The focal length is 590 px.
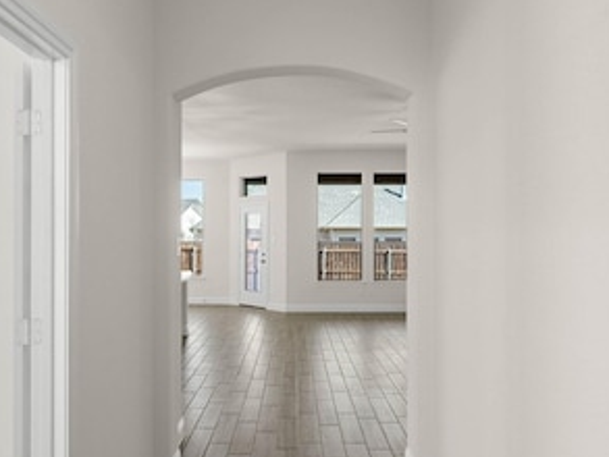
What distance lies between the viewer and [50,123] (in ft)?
6.77

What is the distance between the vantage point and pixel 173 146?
3453 mm

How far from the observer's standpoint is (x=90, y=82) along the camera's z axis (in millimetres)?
2322

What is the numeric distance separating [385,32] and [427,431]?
2.30 m

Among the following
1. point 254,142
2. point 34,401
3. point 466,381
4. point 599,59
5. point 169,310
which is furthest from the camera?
point 254,142

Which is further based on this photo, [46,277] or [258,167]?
[258,167]

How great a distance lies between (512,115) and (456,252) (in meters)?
0.91

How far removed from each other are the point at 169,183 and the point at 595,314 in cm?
249

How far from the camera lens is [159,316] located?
3338 mm

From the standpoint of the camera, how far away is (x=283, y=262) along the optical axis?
36.0 ft

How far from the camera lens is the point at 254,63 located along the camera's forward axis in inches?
134

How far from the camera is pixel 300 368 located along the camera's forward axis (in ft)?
20.7

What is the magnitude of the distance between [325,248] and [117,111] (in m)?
8.51

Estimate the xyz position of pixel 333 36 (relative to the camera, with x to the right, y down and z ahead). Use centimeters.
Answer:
(16, -111, 342)

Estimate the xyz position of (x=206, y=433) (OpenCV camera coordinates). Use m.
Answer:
(-0.71, 1.48, 4.18)

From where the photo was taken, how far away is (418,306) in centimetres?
334

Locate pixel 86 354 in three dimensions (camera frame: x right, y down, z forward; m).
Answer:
(-0.85, 0.49, 2.23)

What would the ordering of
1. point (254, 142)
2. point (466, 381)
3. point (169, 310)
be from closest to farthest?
point (466, 381) → point (169, 310) → point (254, 142)

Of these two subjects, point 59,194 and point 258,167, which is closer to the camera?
point 59,194

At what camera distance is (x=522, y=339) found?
6.71 ft

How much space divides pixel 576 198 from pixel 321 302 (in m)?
9.41

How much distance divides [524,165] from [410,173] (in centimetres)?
144
